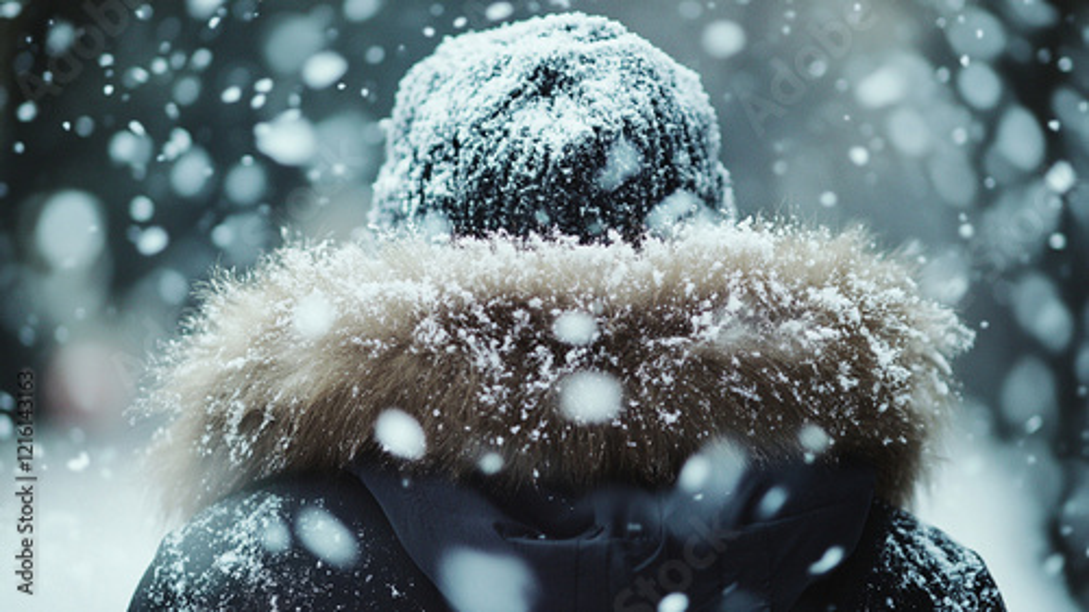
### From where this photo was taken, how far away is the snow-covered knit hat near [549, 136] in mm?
594 mm

